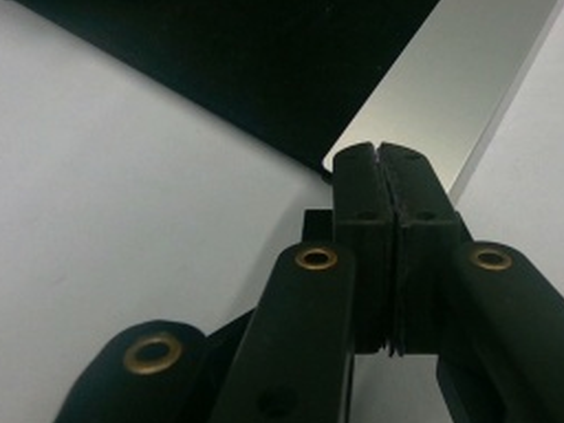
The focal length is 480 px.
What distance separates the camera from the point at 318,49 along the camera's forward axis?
0.403ft

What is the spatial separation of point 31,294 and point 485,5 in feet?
0.453

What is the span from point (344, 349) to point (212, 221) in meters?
0.061

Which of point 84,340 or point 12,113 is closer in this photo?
point 84,340

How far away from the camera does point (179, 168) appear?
119 mm

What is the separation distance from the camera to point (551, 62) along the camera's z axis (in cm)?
13.0

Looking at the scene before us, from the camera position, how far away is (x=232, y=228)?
11.1cm

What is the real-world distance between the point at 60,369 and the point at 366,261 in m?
0.065

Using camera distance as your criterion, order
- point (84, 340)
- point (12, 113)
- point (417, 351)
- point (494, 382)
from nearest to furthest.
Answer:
point (494, 382), point (417, 351), point (84, 340), point (12, 113)

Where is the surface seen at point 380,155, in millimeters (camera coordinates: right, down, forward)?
(21, -12, 100)

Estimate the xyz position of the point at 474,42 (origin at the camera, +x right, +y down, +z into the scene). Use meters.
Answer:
(0.055, -0.048, 0.130)

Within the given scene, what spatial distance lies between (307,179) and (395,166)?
0.079 feet

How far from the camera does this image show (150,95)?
0.420 ft

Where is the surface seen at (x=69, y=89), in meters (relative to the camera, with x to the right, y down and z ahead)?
(-0.053, -0.031, 0.130)

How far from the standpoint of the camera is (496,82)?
0.125 m

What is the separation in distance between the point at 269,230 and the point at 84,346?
0.044m

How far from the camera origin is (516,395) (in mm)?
51

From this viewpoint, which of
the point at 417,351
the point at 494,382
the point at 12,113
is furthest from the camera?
the point at 12,113

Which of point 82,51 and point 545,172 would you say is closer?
point 545,172

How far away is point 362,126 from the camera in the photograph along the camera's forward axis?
0.359 feet

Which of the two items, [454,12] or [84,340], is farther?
[454,12]

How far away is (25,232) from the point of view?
113mm

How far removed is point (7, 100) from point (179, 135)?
0.145 feet
